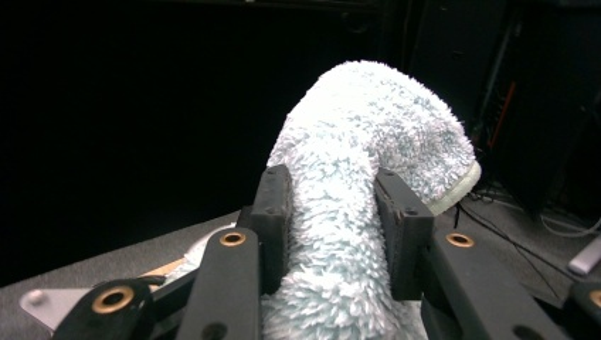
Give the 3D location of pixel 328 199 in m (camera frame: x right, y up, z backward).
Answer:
(0.008, -0.008, -0.087)

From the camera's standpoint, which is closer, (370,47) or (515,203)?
(370,47)

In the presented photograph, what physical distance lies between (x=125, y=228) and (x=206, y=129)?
469 millimetres

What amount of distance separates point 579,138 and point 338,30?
4.055 feet

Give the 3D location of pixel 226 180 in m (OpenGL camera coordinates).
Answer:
(-0.321, -0.048, -1.341)

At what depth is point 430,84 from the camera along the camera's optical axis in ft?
5.21

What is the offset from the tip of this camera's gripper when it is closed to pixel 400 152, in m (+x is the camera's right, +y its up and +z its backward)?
(0.029, 0.013, -0.004)

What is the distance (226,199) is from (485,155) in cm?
175.7

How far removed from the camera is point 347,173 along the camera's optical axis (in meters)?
0.09

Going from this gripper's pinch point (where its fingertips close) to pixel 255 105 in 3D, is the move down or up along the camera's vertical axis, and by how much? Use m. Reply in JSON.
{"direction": "up", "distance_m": 0.276}

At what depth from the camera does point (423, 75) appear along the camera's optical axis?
1.58m

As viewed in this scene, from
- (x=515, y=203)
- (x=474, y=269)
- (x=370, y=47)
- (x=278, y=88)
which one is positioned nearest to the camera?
(x=474, y=269)

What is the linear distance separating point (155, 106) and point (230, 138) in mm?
324

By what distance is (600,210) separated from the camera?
5.651 feet

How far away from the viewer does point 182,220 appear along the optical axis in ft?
4.18

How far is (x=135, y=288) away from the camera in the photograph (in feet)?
0.20

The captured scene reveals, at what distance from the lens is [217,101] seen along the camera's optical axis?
3.833 feet

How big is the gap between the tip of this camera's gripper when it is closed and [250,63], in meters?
1.18

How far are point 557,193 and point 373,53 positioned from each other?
5.109 feet

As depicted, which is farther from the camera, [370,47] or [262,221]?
[370,47]

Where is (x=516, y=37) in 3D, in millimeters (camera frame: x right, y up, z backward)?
(1272, 777, -1794)

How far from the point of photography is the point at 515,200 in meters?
1.86

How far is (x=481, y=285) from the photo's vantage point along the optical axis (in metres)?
0.06

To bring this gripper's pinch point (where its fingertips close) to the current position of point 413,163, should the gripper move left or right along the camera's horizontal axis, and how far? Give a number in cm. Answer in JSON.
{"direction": "right", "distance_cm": 3.6}

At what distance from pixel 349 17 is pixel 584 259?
160.3 cm

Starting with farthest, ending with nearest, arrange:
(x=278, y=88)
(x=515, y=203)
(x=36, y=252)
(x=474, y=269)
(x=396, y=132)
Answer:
(x=515, y=203) → (x=278, y=88) → (x=36, y=252) → (x=396, y=132) → (x=474, y=269)

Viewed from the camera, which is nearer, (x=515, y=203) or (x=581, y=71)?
(x=581, y=71)
